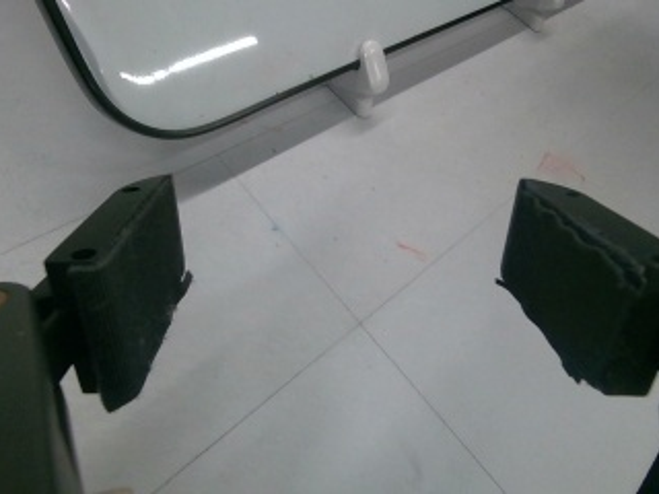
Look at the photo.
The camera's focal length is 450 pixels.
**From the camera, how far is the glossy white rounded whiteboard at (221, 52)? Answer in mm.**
Approximately 157 mm.

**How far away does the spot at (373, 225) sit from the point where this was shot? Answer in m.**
Approximately 0.193 m.

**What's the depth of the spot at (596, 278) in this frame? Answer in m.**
Approximately 0.081 m.

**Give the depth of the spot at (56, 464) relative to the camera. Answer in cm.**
Approximately 4.8 cm.

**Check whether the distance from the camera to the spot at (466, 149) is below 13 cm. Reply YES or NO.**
NO.

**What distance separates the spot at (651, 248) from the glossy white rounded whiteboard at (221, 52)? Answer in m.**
Approximately 0.141 m.

